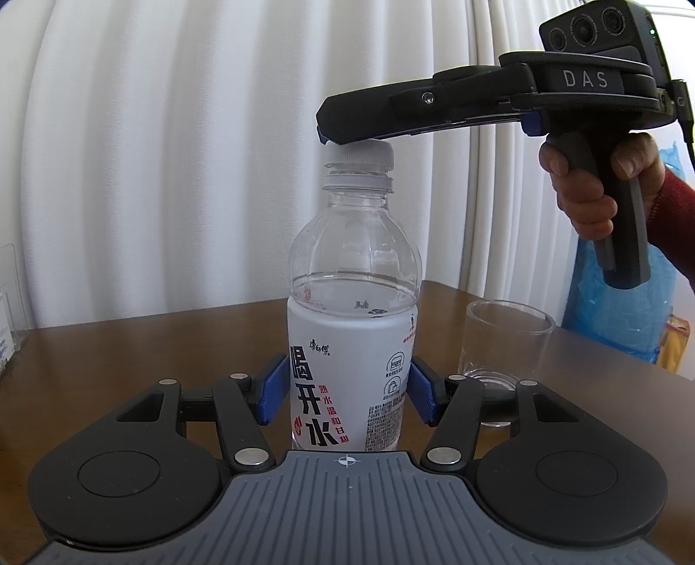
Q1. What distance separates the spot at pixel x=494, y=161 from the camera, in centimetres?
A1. 58.8 cm

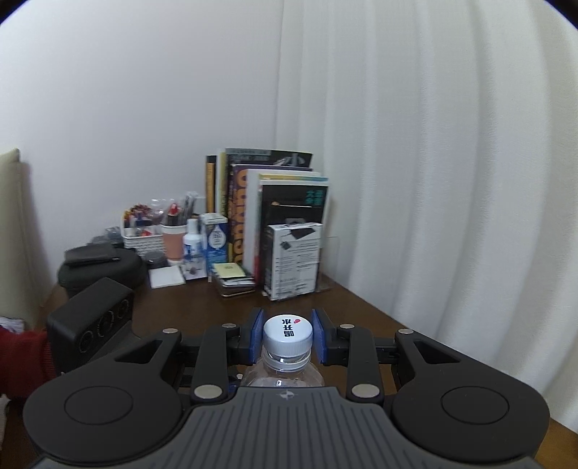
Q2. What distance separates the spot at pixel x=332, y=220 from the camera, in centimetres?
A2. 63.7 cm

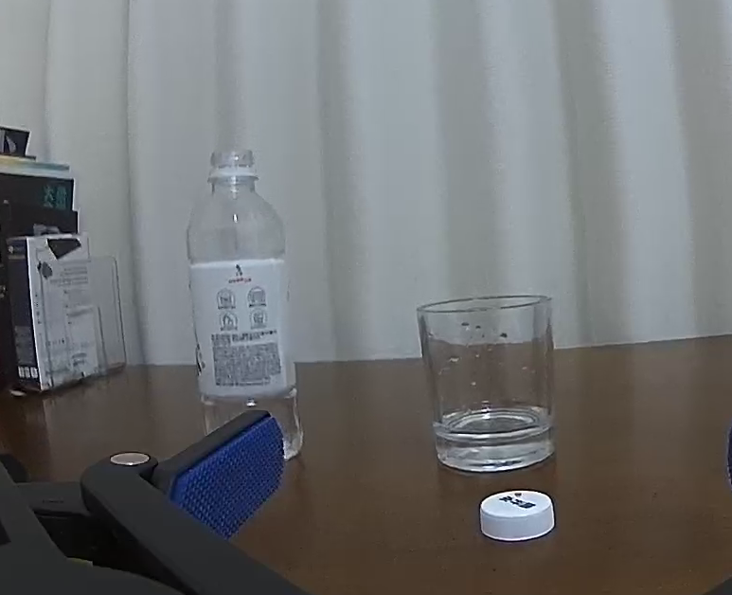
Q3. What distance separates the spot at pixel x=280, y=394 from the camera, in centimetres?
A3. 40.2 cm

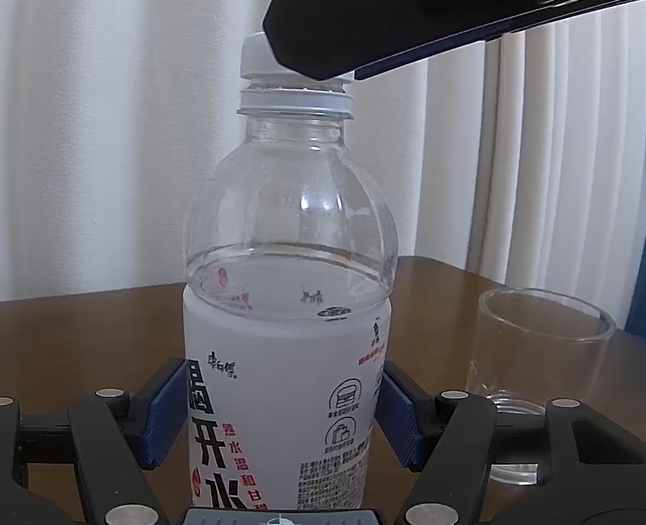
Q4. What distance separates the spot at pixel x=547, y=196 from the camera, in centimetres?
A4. 69.0 cm

